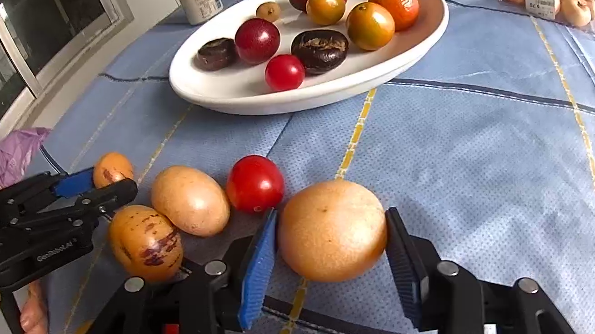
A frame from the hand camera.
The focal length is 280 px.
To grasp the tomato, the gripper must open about 3 centimetres.
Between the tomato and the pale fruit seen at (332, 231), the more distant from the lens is the tomato.
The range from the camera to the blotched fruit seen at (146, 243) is 11 centimetres.
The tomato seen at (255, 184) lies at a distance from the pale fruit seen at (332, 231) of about 5 centimetres.
